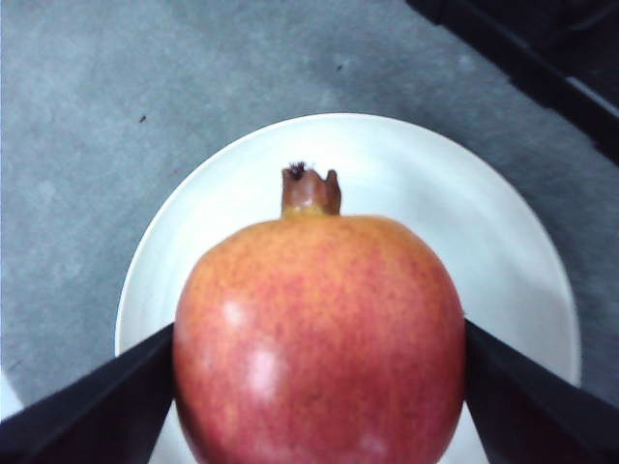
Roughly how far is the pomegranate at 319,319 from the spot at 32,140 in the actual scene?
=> Approx. 10.7 in.
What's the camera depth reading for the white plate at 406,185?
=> Approx. 8.3 in.
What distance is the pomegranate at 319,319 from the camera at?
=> Approx. 3.3 in.
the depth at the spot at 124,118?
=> Approx. 10.4 in.
